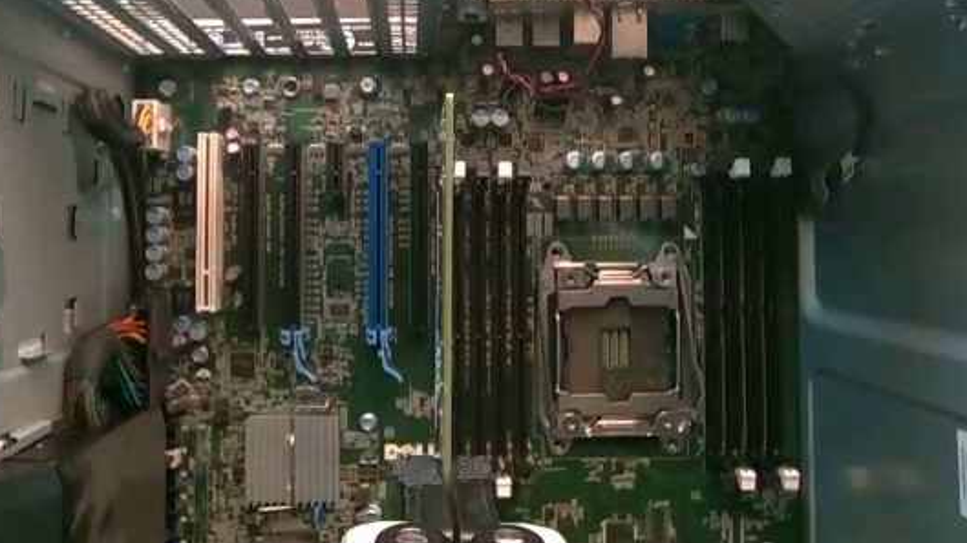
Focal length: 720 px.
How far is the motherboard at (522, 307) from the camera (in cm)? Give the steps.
True size ≈ 30.2 cm
Endpoints: (176, 316), (792, 300)
Apparent size = √((792 − 176)² + (316 − 300)²) = 616 px
Distance = focal length × true size / apparent size = 720 × 30.2 / 616 = 35.3 cm
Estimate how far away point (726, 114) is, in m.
0.36
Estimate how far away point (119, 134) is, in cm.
30.3
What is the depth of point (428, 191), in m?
0.35
